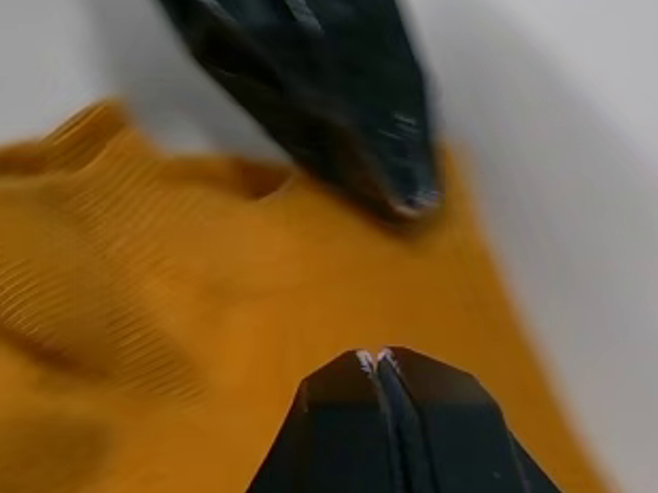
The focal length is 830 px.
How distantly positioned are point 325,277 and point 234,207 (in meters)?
0.021

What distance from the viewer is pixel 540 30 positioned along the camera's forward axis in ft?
0.624

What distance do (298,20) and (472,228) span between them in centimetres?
4.7

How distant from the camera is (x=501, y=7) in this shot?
19.5 centimetres

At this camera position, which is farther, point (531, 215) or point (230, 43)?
point (531, 215)

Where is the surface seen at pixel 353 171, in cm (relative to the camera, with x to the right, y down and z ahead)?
(0.4, -1.2, 13.1)

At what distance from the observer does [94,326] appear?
12.4 cm

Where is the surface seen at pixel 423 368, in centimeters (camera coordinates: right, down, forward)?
(1.0, 1.3, 9.0)

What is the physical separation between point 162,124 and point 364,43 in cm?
6.3

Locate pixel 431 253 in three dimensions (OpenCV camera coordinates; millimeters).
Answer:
(17, 1, 138)

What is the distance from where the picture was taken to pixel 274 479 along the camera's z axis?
7.2 centimetres

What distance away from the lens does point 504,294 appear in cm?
13.8

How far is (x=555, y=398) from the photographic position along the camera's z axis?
12.7cm

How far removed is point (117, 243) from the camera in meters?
0.138

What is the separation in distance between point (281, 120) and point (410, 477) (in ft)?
0.261

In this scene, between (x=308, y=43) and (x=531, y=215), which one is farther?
(x=531, y=215)

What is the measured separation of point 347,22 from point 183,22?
3.0 centimetres

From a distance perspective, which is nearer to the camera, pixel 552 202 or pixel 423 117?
pixel 423 117

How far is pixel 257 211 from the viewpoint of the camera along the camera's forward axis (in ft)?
0.464

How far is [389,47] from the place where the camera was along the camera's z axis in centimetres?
12.5

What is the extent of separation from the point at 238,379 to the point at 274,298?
1.5 centimetres
